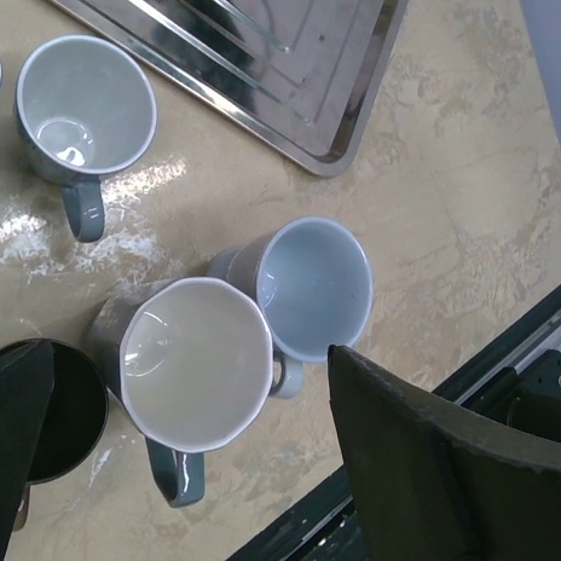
my fingertips and the metal tray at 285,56, less than 20cm apart?
[a] No
[b] Yes
a
What lateral correction lines the TCP up with the mug at 84,108?
[a] right by 7.1cm
[b] left by 7.1cm
b
